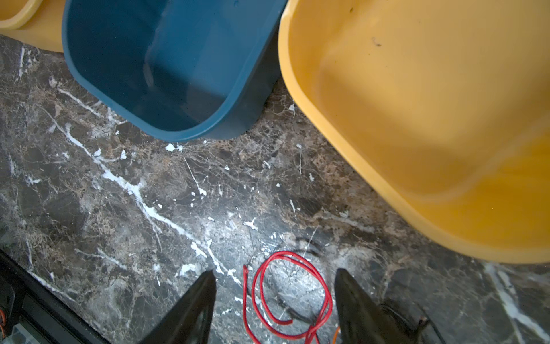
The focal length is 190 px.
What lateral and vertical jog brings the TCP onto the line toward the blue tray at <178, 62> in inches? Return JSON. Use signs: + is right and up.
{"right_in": -3.7, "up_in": 3.6}
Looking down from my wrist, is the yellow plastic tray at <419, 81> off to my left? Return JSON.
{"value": false}
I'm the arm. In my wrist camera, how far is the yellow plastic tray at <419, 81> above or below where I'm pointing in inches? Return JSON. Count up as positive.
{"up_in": 3.1}
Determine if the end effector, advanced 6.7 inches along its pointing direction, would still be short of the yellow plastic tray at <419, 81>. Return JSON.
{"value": false}
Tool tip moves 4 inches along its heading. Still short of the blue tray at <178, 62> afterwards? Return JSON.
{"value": true}
